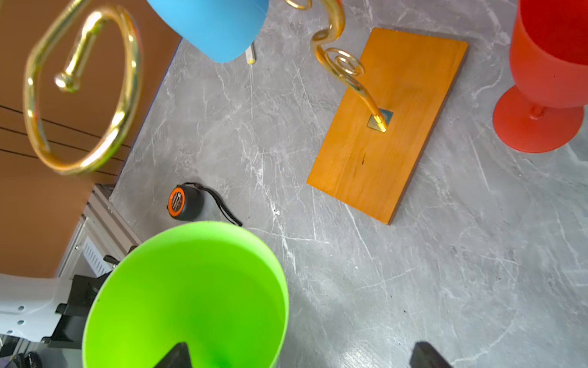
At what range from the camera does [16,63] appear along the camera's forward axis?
1.683 feet

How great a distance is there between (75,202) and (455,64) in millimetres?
781

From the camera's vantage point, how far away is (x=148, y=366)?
7.06 inches

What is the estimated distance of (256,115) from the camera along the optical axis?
48.9cm

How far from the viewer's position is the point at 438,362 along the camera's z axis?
78 mm

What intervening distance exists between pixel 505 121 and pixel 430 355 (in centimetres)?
31.7

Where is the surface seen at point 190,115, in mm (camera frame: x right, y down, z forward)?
(-197, -123, 571)

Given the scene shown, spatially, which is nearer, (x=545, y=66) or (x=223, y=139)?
(x=545, y=66)

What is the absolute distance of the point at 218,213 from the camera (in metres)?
0.491

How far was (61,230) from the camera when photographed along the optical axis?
0.686 m

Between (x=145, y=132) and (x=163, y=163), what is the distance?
101 mm

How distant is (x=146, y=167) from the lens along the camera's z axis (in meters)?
0.610

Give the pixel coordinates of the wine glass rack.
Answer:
(366, 99)

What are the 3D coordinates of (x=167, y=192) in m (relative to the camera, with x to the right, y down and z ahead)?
(-0.240, 0.016, 0.565)

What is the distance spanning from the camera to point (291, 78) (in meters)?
0.467

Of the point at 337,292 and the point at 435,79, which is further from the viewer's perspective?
the point at 337,292

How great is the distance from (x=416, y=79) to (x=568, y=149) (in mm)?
163

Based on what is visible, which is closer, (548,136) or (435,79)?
(548,136)
